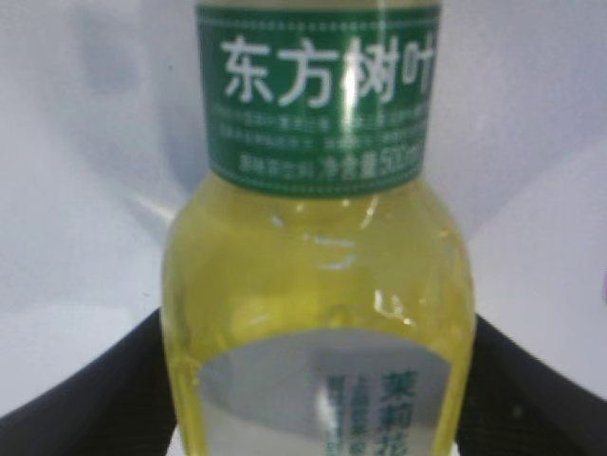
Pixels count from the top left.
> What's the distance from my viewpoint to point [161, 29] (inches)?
4.1 in
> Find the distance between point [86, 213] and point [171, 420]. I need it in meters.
0.056 m
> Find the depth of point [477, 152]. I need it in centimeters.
12.4 cm
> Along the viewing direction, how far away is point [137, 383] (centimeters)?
8.9 cm
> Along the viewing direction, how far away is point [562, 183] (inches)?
5.2 in
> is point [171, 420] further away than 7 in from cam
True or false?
false
